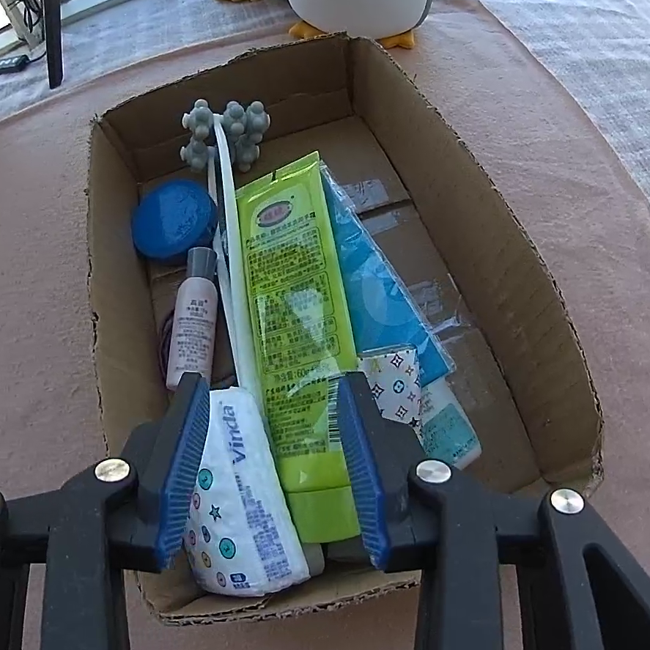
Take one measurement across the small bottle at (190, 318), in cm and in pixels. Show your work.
True size: about 2.1 cm
Edge pixels: (172, 316), (216, 322)
Size in the image = sqrt((216 - 172)^2 + (322 - 316)^2) = 44 px
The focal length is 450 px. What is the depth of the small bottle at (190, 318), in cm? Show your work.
Distance from the camera = focal length * true size / size in the image = 450 * 2.1 / 44 = 21.5 cm
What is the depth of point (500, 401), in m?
0.181
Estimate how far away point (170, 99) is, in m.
0.250
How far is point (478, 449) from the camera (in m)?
0.153
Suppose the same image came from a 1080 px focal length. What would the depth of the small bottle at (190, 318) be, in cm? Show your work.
Distance from the camera = focal length * true size / size in the image = 1080 * 2.1 / 44 = 51.5 cm
